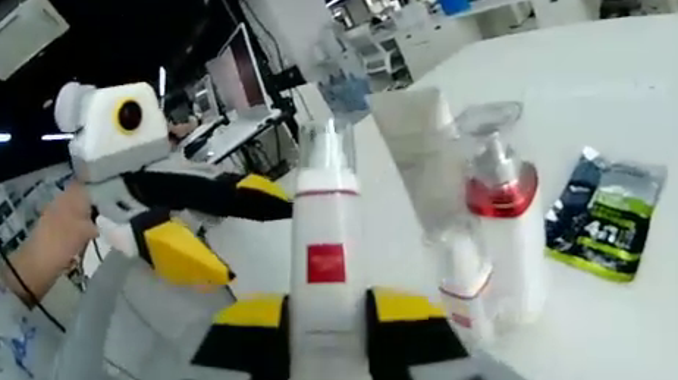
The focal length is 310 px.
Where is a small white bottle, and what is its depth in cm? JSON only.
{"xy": [329, 368], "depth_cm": 9.1}
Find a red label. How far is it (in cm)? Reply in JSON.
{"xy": [326, 257], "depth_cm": 10.9}
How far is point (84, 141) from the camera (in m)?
0.161
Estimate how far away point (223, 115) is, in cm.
160.4
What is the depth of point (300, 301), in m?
0.101
